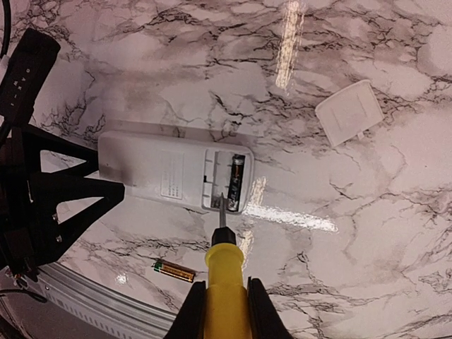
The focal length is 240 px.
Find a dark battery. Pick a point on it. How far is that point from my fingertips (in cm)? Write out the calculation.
Where the fingertips would meet: at (225, 289), depth ≈ 9.4 cm
Dark battery: at (237, 166), depth ≈ 17.5 cm
Ahead = object depth − fingertip depth = 17.5 − 9.4 = 8.1 cm
Right of the fingertips ≈ 1.0 cm
Down from the fingertips ≈ -5.2 cm
Total distance = √(ahead² + right² + down²) = √(8.1² + 1.0² + (-5.2)²) = 9.7 cm
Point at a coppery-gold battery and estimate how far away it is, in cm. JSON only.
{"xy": [176, 271], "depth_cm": 22.8}
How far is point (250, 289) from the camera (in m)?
0.083
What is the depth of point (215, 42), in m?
0.166
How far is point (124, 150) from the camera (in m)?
0.186
